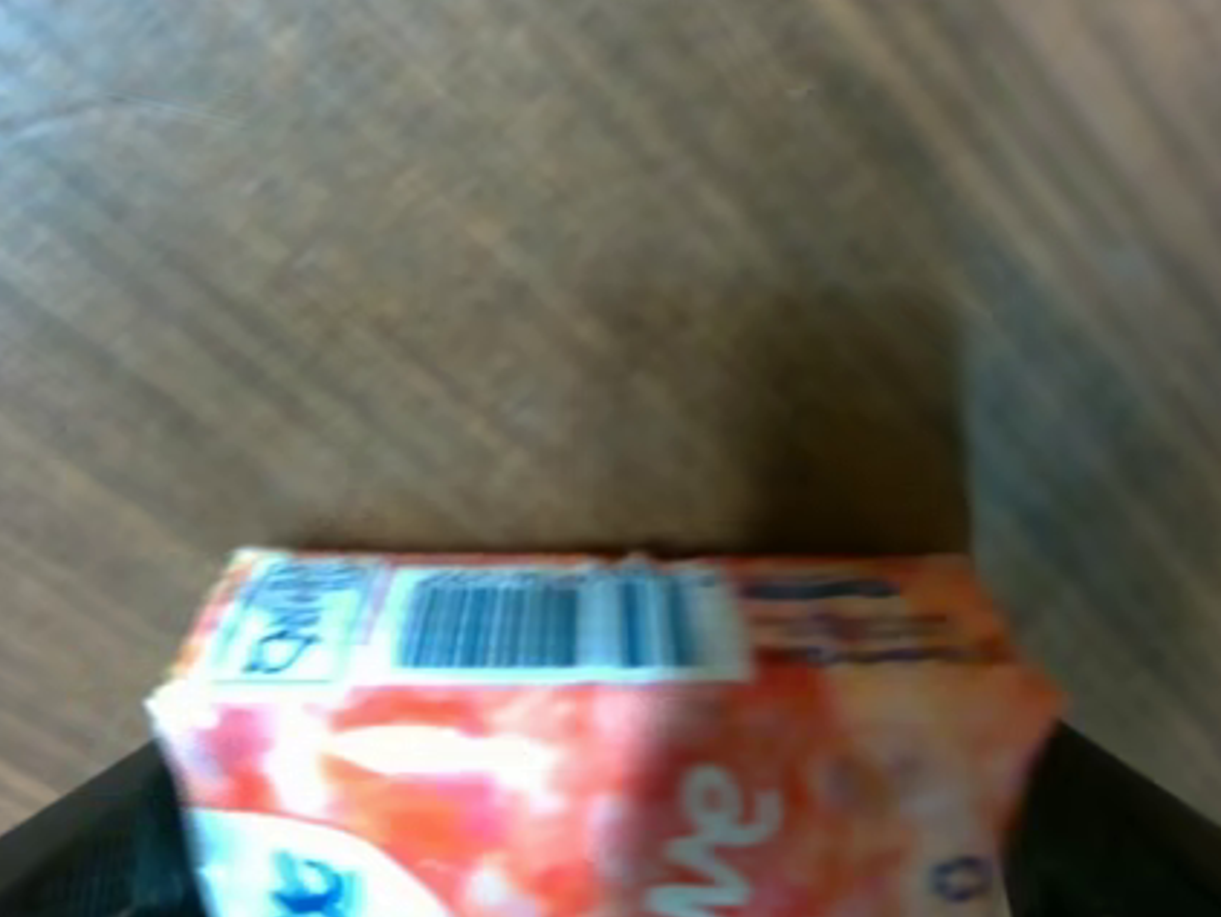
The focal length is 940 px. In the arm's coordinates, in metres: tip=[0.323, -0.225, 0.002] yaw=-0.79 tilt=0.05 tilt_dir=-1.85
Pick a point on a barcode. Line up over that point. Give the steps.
Barcode: at (632, 623)
Spot straight below the gripper: (613, 666)
Error right in the image ~ 0.001 m
Error up in the image ~ 0.023 m
Image right, in the arm's axes = (cos(yaw), sin(yaw)) = (cos(-0.79), sin(-0.79)) = (0.704, -0.710)
Image up, in the arm's axes = (-sin(yaw), cos(yaw)) = (0.710, 0.704)
Move = error right * image right + error up * image up = 0.001 * (0.704, -0.710) + 0.023 * (0.710, 0.704) = (0.017, 0.015) m
New position = tip + move = (0.323, -0.225) + (0.017, 0.015) = (0.340, -0.210) m
Length of the move = sqrt(0.017**2 + 0.015**2) = 0.023 m
Already lined up (within 0.02 m)? 0.023 >= 0.02, so no
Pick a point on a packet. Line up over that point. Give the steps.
Packet: at (516, 747)
Spot straight below the gripper: (613, 666)
Error right in the image ~ -0.008 m
Error up in the image ~ 0.019 m (as if seen from straight overhead; perspective puts the point's pixel below the landing spot)
Image right, in the arm's axes = (cos(yaw), sin(yaw)) = (cos(-0.79), sin(-0.79)) = (0.704, -0.710)
Image up, in the arm's axes = (-sin(yaw), cos(yaw)) = (0.710, 0.704)
Move = error right * image right + error up * image up = -0.008 * (0.704, -0.710) + 0.019 * (0.710, 0.704) = (0.008, 0.019) m
New position = tip + move = (0.323, -0.225) + (0.008, 0.019) = (0.331, -0.206) m
Length of the move = sqrt(0.008**2 + 0.019**2) = 0.021 m
Already lined up (within 0.02 m)? 0.021 >= 0.02, so no
